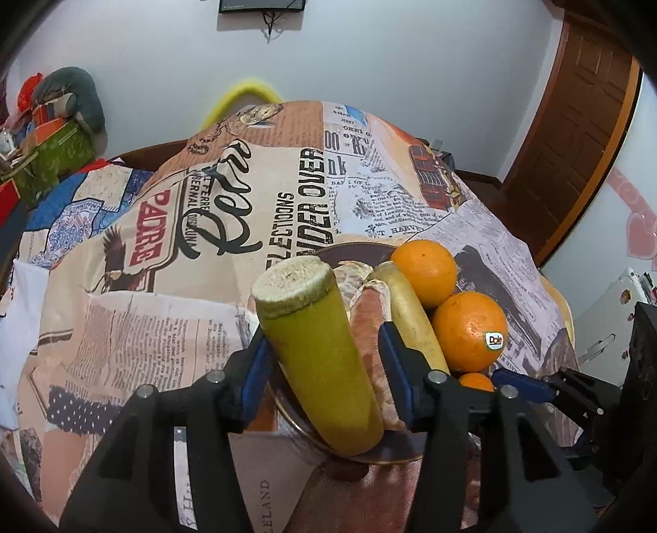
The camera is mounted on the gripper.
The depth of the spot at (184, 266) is 203 mm.
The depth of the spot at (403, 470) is 125 mm.
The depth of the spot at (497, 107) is 1310 mm.
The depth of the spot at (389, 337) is 102 mm.
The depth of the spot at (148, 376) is 134 mm.
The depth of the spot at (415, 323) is 158 mm.
